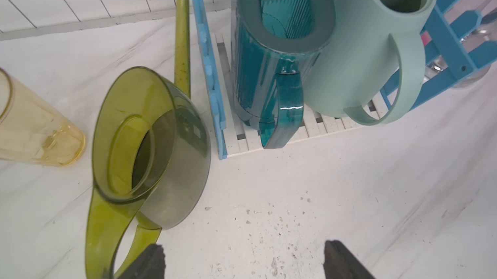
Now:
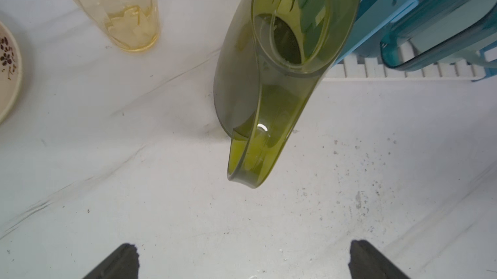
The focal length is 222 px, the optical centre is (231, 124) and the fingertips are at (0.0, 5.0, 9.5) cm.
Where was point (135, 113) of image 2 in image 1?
[64, 220]
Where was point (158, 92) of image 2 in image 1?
[84, 196]
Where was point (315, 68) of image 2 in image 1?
[141, 193]
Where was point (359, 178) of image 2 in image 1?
[274, 244]
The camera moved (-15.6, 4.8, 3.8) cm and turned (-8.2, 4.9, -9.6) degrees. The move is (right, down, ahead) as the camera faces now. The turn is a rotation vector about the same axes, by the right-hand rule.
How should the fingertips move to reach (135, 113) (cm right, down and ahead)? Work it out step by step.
In image 1: (64, 220)
Lens distortion: small
Without the rotation = (64, 220) rotated by (8.2, -4.9, 9.6) degrees = (29, 159)
Disparity in x = 29 - 135 = -106 px
Pixels from centre = 29 - 231 = -202 px
Depth = (focal length * move right - pixels from centre * move ahead) / disparity = (222 * (-15.6) - (-202) * 3.8) / (-106) = (-3463.2 - (-767.6)) / (-106) = -2695.6 / (-106) = 25.4 cm
Right of the camera = (x - centre x) * depth / focal length = (135 - 231) * 25.4 / 222 = -11.0 cm
Down from the camera = (y - centre y) * depth / focal length = (113 - 124) * 25.4 / 222 = -1.3 cm
From the fingertips = (right, down, depth) - fingertips = (-11.0, -1.3, 25.4) - (0.0, 5.0, 9.5) = (-11.0, -6.3, 15.9) cm
If I closed now, would that point be between the fingertips? no
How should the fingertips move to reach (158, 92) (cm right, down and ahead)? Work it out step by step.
In image 1: (84, 196)
Lens distortion: small
Without the rotation = (84, 196) rotated by (8.2, -4.9, 9.6) degrees = (52, 138)
Disparity in x = 52 - 158 = -106 px
Pixels from centre = 52 - 231 = -179 px
Depth = (focal length * move right - pixels from centre * move ahead) / disparity = (222 * (-15.6) - (-179) * 3.8) / (-106) = (-3463.2 - (-680.2)) / (-106) = -2783 / (-106) = 26.3 cm
Right of the camera ≈ -8.7 cm
Down from the camera ≈ -3.5 cm
From the fingertips = (right, down, depth) - fingertips = (-8.7, -3.5, 26.3) - (0.0, 5.0, 9.5) = (-8.7, -8.5, 16.8) cm
If I closed now, would that point be between the fingertips? no
